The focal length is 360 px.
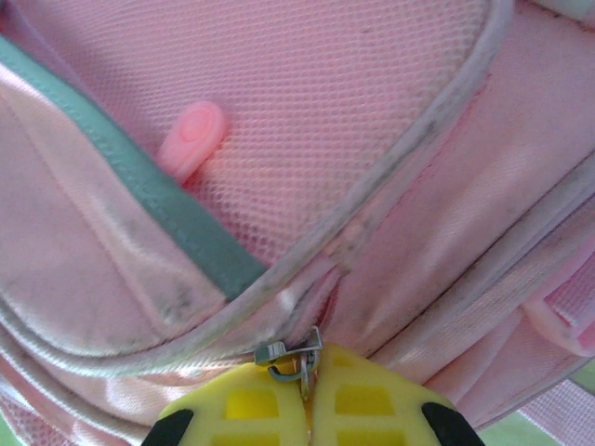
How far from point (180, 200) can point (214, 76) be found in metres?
0.03

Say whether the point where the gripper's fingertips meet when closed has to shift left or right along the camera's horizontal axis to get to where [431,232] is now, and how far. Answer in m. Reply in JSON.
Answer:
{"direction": "right", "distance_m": 0.030}

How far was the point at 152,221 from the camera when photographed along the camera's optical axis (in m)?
0.07

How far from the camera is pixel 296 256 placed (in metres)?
0.07

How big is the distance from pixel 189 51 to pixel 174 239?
0.05 m

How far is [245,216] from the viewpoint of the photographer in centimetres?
7.3

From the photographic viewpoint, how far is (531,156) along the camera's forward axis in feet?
0.28

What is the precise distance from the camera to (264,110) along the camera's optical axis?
7.9cm

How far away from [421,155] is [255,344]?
0.161 feet

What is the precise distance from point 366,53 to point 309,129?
0.02 m

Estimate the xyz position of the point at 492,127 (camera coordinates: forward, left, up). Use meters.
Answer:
(0.083, -0.044, 0.022)

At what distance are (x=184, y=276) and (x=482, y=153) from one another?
0.07 m

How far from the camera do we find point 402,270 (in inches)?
3.54

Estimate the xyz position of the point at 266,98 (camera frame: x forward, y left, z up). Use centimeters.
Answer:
(8.0, 0.7, 2.8)

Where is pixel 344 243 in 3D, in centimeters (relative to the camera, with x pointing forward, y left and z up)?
(7.0, -0.9, -0.4)

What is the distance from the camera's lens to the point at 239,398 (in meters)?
0.07

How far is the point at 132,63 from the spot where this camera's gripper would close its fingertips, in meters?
0.10

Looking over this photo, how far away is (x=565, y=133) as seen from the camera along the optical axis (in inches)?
3.27

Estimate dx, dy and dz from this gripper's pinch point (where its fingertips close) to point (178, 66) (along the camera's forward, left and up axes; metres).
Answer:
(0.000, 0.033, 0.077)

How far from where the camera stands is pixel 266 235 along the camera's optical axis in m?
0.07

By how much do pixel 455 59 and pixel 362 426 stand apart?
0.226ft
